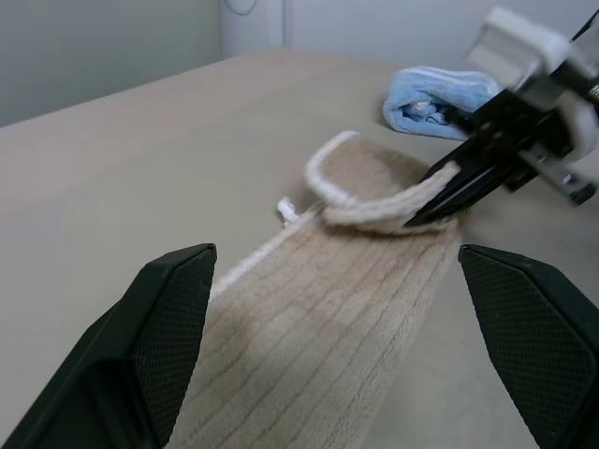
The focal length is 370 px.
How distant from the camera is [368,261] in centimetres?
23.5

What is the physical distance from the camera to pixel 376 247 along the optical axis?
244mm

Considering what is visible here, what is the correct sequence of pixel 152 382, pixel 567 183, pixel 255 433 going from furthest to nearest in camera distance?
pixel 567 183 > pixel 255 433 > pixel 152 382

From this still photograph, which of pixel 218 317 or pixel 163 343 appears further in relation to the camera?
pixel 218 317

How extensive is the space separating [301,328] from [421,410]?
6.8cm

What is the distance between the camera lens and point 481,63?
20.7 centimetres

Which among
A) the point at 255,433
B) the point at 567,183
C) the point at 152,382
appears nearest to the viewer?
the point at 152,382

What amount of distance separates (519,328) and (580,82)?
0.17 metres

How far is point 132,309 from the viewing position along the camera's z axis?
0.07m

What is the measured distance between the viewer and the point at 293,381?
171mm

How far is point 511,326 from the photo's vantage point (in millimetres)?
80

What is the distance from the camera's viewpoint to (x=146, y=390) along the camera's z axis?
6.2 cm

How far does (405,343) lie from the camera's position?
7.49 inches

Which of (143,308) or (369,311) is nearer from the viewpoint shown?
(143,308)

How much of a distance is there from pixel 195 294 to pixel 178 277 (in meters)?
0.01

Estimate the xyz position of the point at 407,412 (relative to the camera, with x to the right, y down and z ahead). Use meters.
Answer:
(0.049, 0.085, 0.165)

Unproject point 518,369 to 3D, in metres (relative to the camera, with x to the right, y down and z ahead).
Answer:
(0.046, 0.031, 0.077)

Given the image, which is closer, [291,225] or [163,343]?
[163,343]

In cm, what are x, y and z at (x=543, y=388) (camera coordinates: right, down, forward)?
(4.6, 3.1, 6.9)

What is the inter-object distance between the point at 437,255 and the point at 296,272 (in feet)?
0.30

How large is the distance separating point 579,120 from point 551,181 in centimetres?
3.6

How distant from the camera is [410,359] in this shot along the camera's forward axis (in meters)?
0.18

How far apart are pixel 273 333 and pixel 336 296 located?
0.04 meters
